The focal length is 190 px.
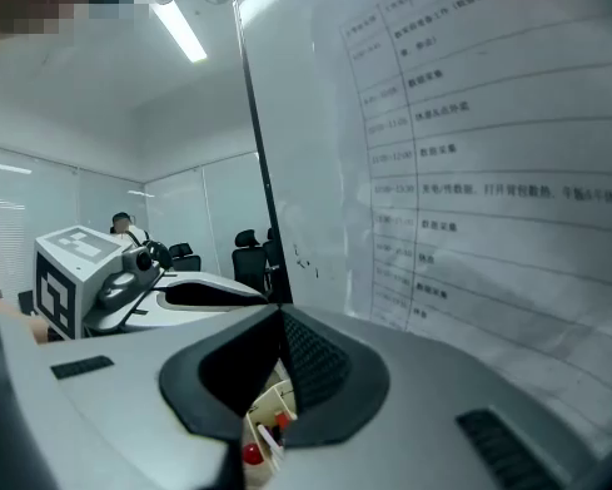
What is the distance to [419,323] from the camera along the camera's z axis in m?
0.098

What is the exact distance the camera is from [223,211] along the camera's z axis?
238.3cm

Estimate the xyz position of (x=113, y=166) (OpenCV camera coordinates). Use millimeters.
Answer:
(-2607, -993, 1630)

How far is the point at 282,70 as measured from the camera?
0.144 m

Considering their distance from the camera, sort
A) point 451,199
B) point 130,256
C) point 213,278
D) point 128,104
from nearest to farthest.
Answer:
point 451,199 < point 130,256 < point 213,278 < point 128,104

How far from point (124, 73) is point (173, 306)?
3.163m

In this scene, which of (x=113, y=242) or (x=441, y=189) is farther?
(x=113, y=242)

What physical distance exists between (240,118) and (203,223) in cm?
160.3

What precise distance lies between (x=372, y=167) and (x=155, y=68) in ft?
10.215

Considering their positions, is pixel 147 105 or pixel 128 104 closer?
pixel 128 104

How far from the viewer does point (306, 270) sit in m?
0.206

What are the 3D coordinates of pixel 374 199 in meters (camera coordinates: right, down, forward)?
(0.040, -0.025, 0.105)

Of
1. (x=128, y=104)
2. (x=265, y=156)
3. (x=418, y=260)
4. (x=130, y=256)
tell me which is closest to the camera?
(x=418, y=260)

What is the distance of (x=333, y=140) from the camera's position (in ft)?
0.391

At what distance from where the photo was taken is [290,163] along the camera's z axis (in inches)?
7.05

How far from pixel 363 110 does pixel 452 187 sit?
6.3 centimetres

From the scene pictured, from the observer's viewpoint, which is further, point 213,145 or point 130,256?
point 213,145

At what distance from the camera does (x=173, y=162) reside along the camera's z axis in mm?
2193

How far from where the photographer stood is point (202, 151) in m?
2.202

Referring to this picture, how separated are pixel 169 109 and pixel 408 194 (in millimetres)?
3551

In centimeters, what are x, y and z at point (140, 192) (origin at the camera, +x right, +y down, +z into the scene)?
(-255.4, -74.7, 219.0)

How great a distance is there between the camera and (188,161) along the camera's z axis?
2.211m

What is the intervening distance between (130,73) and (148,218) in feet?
7.057
